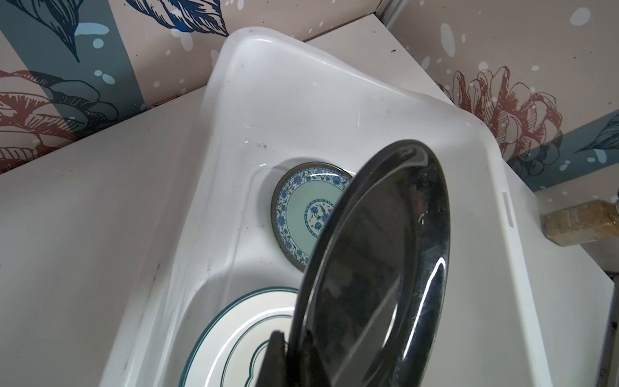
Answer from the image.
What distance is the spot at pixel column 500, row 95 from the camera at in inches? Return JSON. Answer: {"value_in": 22.8}
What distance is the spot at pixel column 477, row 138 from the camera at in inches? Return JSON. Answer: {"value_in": 12.6}
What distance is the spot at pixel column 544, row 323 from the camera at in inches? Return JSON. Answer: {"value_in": 17.9}
